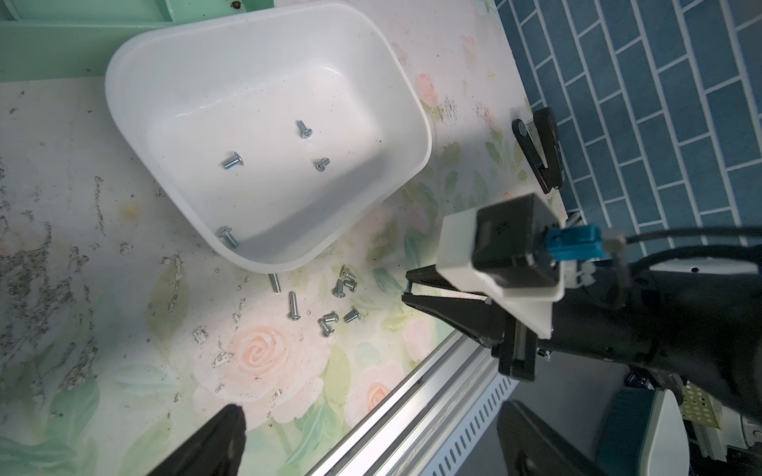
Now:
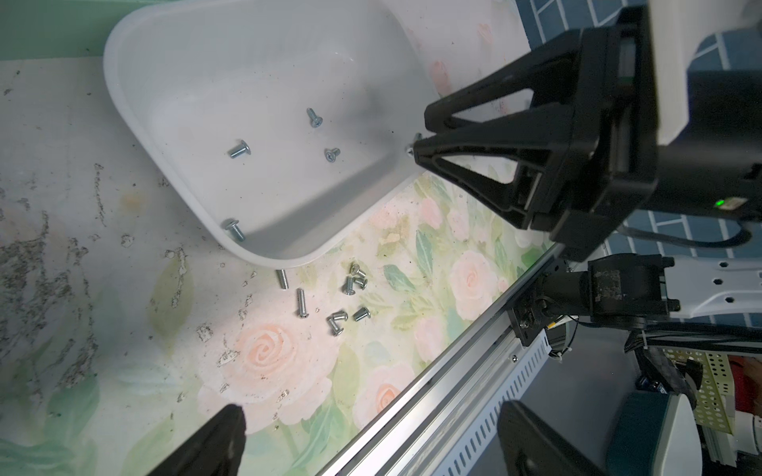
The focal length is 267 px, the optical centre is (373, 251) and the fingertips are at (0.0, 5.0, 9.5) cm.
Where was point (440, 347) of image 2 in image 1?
[429, 346]
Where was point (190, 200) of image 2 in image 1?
[186, 210]
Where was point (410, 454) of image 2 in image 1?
[401, 451]
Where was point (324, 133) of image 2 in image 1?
[313, 144]
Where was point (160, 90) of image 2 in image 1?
[157, 107]
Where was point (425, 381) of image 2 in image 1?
[414, 380]
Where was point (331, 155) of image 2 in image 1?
[321, 164]
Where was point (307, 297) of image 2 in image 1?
[299, 299]
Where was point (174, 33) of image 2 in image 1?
[171, 55]
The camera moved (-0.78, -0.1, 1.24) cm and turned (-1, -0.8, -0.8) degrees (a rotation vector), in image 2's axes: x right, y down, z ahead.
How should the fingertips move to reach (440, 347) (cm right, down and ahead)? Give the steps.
In image 1: (429, 346)
Lens distortion: small
Corrected for the turn = (429, 346) rotated by (1, 0.8, 0.8) degrees = (431, 342)
Disparity in x = 431 − 440 = -9 px, too small to triangulate
Depth by eye ≈ 32.5 cm
Right of the camera ≈ 8.2 cm
Down from the camera ≈ 10.9 cm
Offset = (right, down, depth) − fingertips = (8.2, 10.9, 32.5) − (0.0, 5.0, 9.5) = (8.2, 5.9, 23.0) cm
Between the fingers? no
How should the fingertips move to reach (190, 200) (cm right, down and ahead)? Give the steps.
In image 1: (186, 210)
Lens distortion: small
Corrected for the turn = (186, 210) rotated by (1, 0.8, 0.8) degrees = (192, 203)
Disparity in y = 203 − 200 = 3 px, too small to triangulate
Depth by eye ≈ 14.9 cm
Right of the camera = (x − centre x) × depth / focal length = (190 − 373) × 14.9 / 267 = -10.2 cm
Down from the camera = (y − centre y) × depth / focal length = (200 − 251) × 14.9 / 267 = -2.8 cm
Offset = (right, down, depth) − fingertips = (-10.2, -2.8, 14.9) − (0.0, 5.0, 9.5) = (-10.2, -7.8, 5.4) cm
Between the fingers? no
